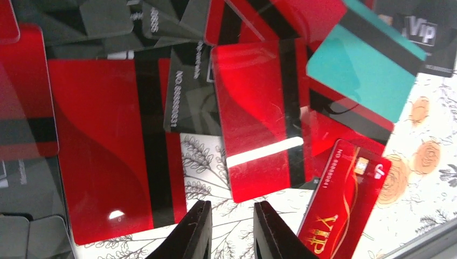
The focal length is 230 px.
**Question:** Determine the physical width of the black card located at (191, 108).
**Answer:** Roughly 0.9in.

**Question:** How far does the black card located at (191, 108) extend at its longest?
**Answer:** Roughly 1.7in.

